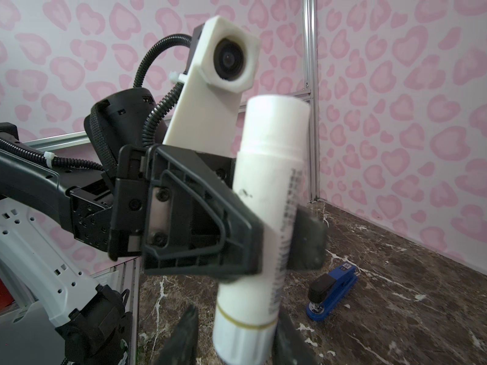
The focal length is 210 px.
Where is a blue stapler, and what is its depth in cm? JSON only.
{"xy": [332, 289], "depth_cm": 41.5}
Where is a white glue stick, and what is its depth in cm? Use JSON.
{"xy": [268, 206], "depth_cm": 6.9}
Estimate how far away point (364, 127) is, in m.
0.64
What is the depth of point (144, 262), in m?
0.11
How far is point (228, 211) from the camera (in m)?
0.07
